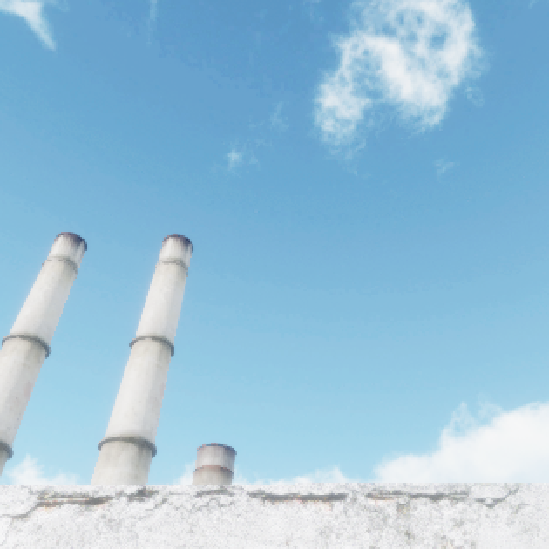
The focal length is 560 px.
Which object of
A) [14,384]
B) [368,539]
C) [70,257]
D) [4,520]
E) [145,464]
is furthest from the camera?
[70,257]

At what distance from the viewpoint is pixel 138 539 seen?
607cm

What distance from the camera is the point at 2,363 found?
3139 centimetres

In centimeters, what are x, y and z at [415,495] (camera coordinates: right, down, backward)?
(165, 259, -616)

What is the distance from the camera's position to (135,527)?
6156mm

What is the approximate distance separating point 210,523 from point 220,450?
75.4 metres

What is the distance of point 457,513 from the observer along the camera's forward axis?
19.7 feet

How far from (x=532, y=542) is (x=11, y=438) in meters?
29.0

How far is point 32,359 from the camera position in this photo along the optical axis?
1264 inches

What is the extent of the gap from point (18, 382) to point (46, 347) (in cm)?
283

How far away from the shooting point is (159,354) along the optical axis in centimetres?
3161

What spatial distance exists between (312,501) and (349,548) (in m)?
0.65

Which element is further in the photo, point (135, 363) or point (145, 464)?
point (135, 363)

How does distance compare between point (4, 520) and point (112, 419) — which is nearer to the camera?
point (4, 520)

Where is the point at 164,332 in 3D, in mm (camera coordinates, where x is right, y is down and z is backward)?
(-5990, 3543, -32719)

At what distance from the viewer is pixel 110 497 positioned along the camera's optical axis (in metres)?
6.41

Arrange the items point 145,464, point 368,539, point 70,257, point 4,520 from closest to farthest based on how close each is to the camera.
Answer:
point 368,539 < point 4,520 < point 145,464 < point 70,257

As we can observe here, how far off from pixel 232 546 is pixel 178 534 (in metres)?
0.60

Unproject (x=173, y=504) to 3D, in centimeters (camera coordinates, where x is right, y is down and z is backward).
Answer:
(-107, 260, -630)

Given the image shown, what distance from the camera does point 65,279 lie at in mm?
36332

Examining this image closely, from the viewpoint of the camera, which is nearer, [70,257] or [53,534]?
[53,534]

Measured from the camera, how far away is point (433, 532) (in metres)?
5.87

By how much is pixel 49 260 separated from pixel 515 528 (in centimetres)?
3531
